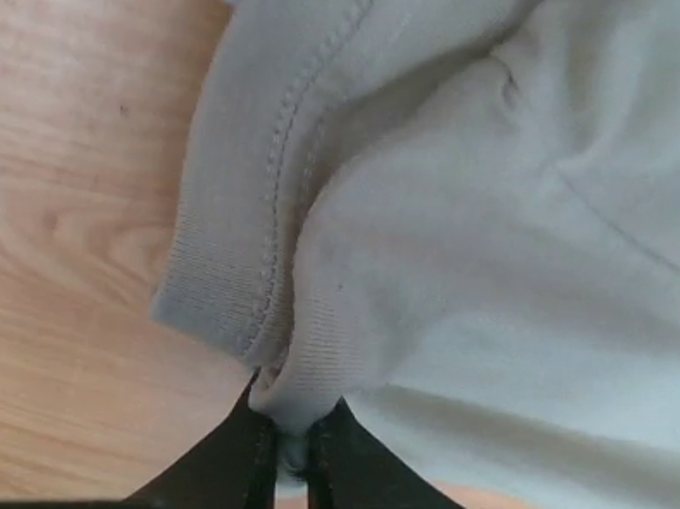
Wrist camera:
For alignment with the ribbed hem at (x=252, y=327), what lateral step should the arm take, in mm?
left by 8

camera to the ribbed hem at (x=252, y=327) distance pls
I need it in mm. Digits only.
134

